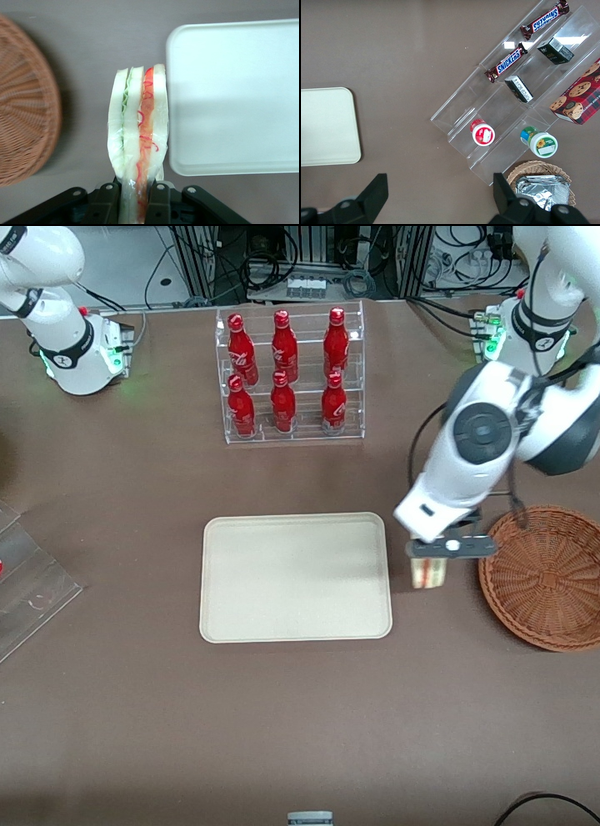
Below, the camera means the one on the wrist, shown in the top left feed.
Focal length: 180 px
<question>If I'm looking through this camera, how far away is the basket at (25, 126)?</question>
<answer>32.3 cm.</answer>
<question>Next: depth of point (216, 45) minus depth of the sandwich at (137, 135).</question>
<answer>16.4 cm.</answer>
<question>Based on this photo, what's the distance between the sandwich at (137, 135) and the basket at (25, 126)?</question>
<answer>28.6 cm.</answer>
